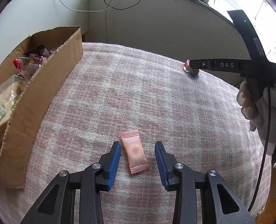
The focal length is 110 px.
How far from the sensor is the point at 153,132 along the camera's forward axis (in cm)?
14.2

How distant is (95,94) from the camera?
0.151 meters

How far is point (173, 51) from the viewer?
564 mm

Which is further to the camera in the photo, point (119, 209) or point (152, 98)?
point (152, 98)

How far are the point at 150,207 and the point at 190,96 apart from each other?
182 mm

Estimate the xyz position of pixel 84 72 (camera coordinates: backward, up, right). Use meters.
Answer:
(-0.168, 0.067, -0.089)

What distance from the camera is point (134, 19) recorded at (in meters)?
0.428

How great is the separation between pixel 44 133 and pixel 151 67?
20.3 centimetres

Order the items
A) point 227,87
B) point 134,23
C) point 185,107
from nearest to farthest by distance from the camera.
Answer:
point 185,107
point 227,87
point 134,23

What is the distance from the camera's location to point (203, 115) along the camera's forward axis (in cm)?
17.2

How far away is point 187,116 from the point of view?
16.4 cm

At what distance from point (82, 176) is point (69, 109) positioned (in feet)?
0.333

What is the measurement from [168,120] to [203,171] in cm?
9.1

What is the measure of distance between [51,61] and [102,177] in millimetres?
135

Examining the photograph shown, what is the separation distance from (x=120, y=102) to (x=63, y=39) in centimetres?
17.8

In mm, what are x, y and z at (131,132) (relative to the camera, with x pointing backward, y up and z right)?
(-134, -24, -8)

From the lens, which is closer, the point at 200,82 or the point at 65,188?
the point at 65,188

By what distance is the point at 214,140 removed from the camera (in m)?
0.153

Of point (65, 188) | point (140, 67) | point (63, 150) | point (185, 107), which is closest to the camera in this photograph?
point (65, 188)

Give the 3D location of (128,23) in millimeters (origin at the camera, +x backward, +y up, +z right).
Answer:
(-447, 448, -48)

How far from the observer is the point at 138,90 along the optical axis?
0.167 metres

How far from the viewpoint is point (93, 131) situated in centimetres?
12.8

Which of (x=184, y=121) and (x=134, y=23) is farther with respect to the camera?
(x=134, y=23)
